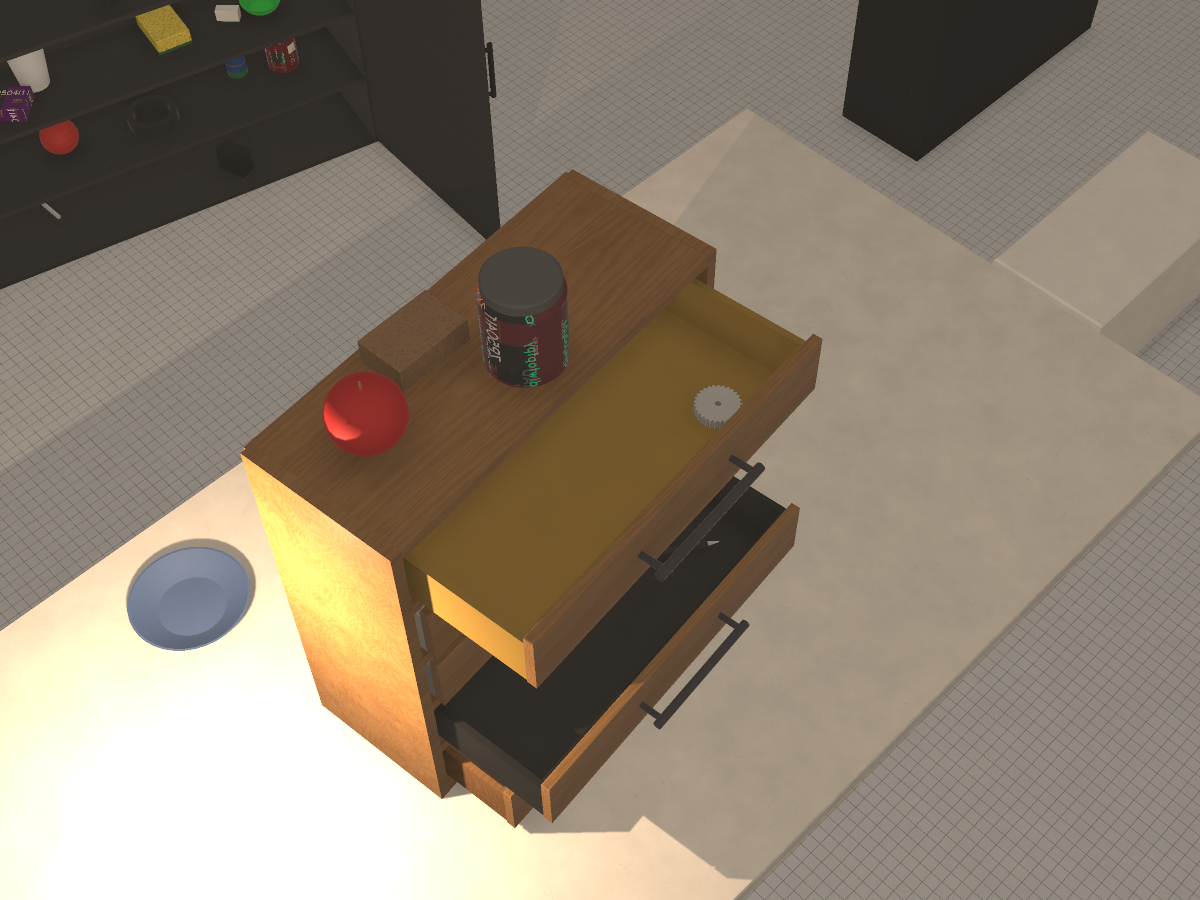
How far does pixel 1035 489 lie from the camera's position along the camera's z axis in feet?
6.956

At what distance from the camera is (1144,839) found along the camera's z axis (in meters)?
2.480

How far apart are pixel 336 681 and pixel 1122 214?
1851 millimetres

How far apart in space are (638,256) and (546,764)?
57.5 centimetres

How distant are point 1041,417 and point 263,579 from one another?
1091 millimetres

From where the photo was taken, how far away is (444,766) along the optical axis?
1812mm

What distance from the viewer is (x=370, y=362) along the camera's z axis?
1.574 m

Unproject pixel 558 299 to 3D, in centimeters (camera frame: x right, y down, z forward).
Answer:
(-4.0, -14.4, 149.6)

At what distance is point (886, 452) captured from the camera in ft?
7.088

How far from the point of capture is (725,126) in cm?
256.5

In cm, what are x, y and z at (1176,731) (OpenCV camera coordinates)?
(95.5, 46.6, 259.2)

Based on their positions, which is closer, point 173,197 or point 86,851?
point 86,851

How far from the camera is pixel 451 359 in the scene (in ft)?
5.218

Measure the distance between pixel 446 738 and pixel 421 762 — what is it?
0.064 metres

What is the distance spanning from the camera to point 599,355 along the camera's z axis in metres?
1.591

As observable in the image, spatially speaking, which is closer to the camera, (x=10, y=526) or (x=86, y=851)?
(x=86, y=851)

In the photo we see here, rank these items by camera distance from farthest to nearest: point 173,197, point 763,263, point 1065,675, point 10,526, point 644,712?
1. point 173,197
2. point 10,526
3. point 1065,675
4. point 763,263
5. point 644,712
